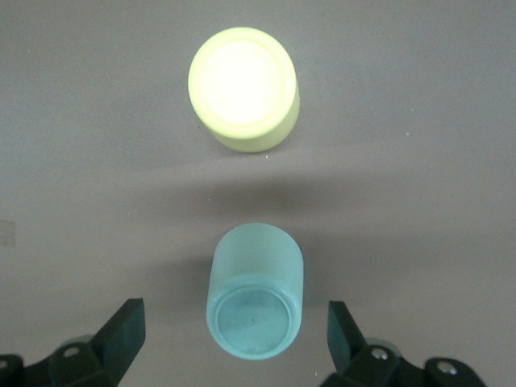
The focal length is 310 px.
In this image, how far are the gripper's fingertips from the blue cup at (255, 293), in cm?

~1.7 cm

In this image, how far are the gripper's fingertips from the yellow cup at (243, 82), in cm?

~11.7 cm

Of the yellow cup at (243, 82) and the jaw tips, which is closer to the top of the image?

the yellow cup at (243, 82)

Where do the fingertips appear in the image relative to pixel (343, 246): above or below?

below

